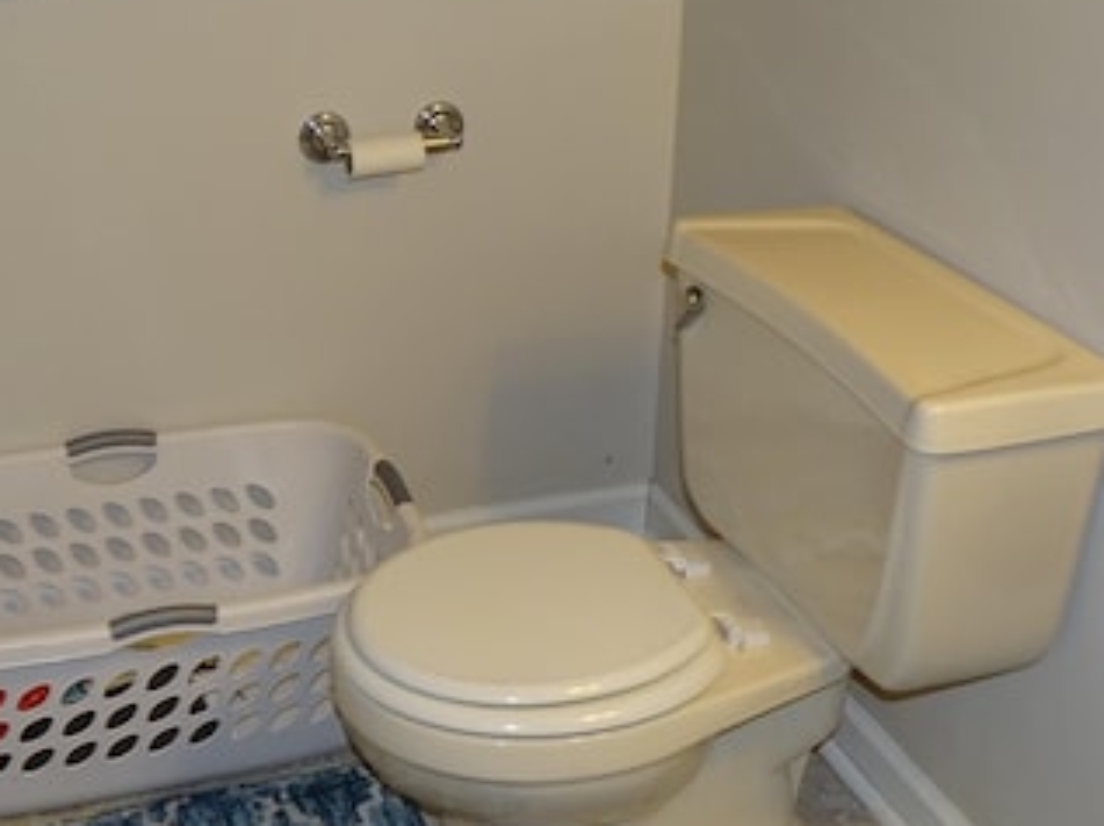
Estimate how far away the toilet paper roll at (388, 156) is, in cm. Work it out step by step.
Opposite edges: (347, 164), (429, 156)
True size ≈ 11.0 cm
Apparent size = √((429 - 347)² + (164 - 156)²) = 82 px
Focal length ≈ 1620 px
Distance = focal length × true size / apparent size = 1620 × 11.0 / 82 = 217.3 cm
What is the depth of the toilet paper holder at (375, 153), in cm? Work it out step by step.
Opposite edges: (299, 149), (465, 134)
True size ≈ 22.5 cm
Apparent size = √((465 - 299)² + (149 - 134)²) = 167 px
Distance = focal length × true size / apparent size = 1620 × 22.5 / 167 = 218.3 cm
